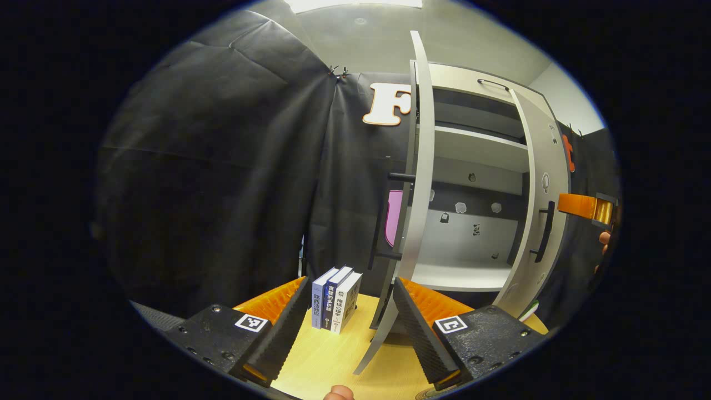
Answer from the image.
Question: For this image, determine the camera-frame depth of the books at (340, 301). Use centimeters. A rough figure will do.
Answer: 46 centimeters.

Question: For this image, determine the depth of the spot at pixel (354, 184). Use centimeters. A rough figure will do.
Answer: 78 centimeters.

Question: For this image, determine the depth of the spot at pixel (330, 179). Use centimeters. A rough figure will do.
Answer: 77 centimeters.

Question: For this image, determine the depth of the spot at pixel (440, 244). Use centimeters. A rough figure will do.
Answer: 58 centimeters.

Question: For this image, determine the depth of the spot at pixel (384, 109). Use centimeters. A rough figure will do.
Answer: 73 centimeters.

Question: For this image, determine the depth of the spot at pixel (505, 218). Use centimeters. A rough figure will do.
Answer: 52 centimeters.

